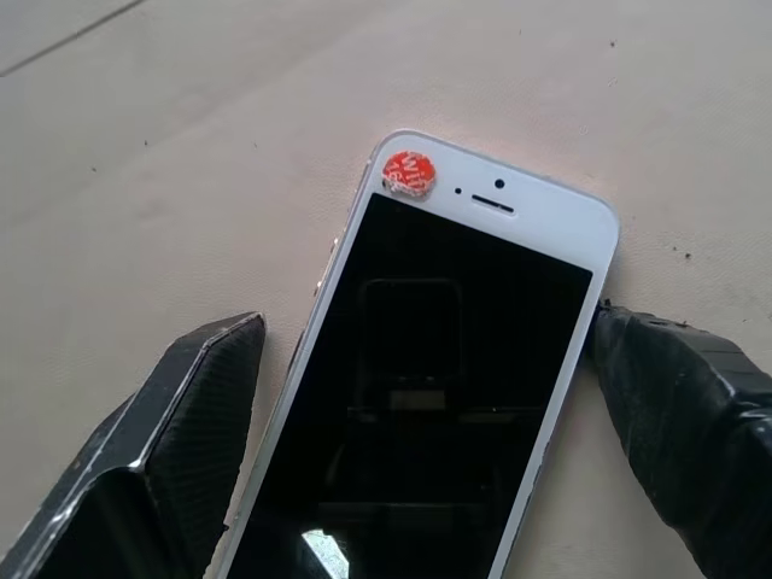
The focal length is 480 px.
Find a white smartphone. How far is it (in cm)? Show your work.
Position in the image: (392, 337)
Edges: (299, 344), (552, 433)
Size in pixels = sqrt((552 - 299)^2 + (433 - 344)^2) = 268 px
Physical size: about 5.2 cm
Distance = focal length * physical size / size in pixels = 480 * 5.2 / 268 = 9.3 cm
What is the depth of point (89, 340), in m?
0.113
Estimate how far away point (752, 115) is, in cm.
10.8
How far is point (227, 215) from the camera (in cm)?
11.5
